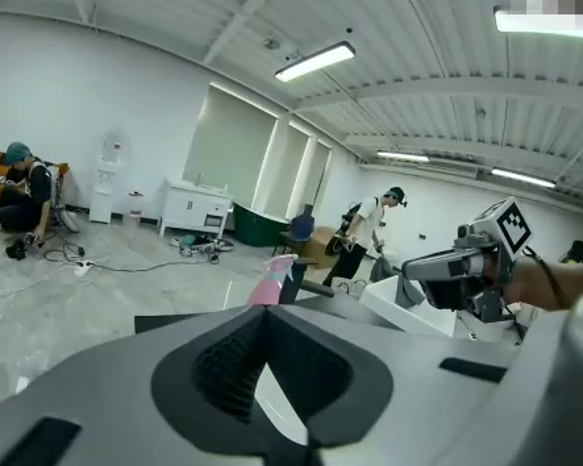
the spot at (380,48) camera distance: 1500 millimeters.
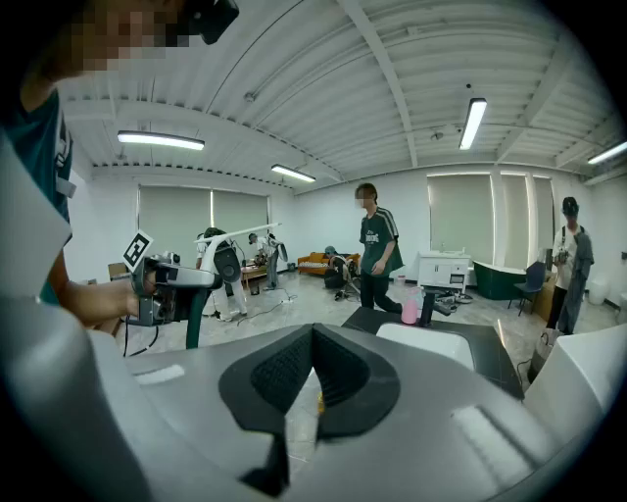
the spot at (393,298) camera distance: 2541 millimeters.
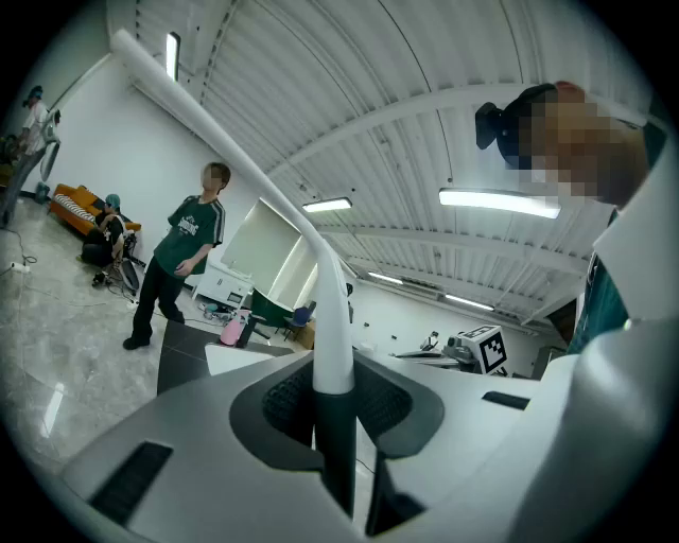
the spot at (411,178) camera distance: 1676 millimeters.
